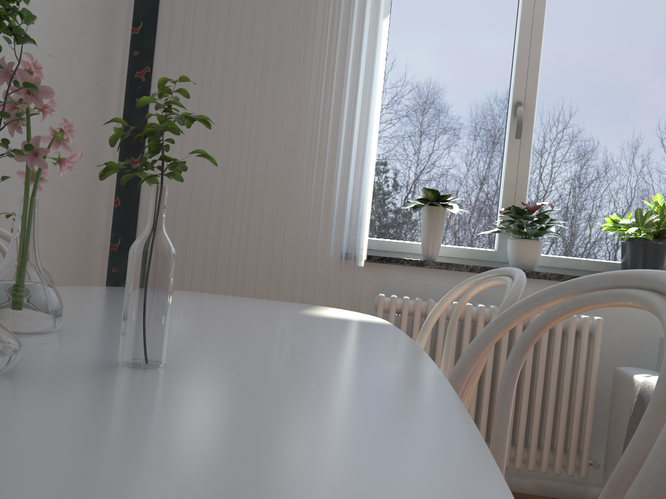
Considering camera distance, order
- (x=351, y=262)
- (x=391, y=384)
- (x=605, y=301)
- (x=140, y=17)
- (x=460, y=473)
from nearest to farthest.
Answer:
(x=460, y=473)
(x=605, y=301)
(x=391, y=384)
(x=351, y=262)
(x=140, y=17)

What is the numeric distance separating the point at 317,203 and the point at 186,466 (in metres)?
2.17

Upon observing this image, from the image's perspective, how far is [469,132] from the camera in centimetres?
273

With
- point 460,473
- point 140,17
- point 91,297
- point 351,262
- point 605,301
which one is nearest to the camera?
point 460,473

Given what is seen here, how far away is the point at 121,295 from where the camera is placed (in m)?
1.29

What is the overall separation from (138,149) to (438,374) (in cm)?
230

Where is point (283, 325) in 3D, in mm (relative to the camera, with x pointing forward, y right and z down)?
(1044, -89, 119)

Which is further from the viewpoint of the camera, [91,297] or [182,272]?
[182,272]

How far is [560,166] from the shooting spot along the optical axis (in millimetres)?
2688

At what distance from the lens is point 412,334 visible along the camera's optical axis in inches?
89.9

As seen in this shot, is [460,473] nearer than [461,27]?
Yes

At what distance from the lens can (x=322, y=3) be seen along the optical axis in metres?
2.47

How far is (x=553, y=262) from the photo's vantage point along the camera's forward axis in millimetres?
2649

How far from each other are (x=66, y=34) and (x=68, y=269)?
923mm

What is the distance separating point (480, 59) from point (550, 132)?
48 cm

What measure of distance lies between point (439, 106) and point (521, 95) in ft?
1.22

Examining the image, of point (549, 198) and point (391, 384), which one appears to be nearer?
point (391, 384)

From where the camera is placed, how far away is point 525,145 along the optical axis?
2.67 meters

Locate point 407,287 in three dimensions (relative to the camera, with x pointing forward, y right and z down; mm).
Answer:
(2503, 323, 121)

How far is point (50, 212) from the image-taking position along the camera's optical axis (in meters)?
2.22

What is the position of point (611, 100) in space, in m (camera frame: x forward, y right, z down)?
(2.67, 1.29, -0.74)

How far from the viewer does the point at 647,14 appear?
2654mm

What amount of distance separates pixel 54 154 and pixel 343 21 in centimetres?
129
